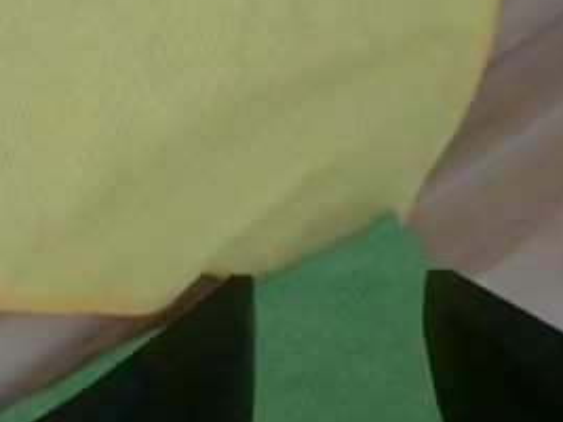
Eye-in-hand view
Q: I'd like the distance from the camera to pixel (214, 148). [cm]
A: roughly 25.7 centimetres
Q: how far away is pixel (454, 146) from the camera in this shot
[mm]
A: roughly 288 millimetres
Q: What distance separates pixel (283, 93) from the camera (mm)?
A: roughly 264 millimetres
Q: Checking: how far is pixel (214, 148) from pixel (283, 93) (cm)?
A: roughly 3.5 centimetres
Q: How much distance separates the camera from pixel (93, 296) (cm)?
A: roughly 24.8 centimetres
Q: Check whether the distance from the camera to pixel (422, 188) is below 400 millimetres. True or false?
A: true
